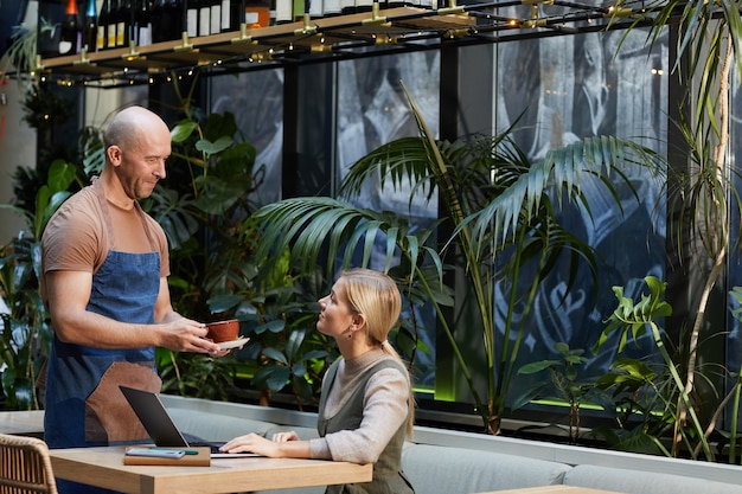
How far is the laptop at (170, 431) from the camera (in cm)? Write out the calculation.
Opposite edges: (119, 386), (241, 457)
True size ≈ 34.9 cm
Size in the image = √((241 − 119)² + (457 − 386)²) = 141 px
Focal length ≈ 1790 px
Distance = focal length × true size / size in the image = 1790 × 34.9 / 141 = 443.1 cm
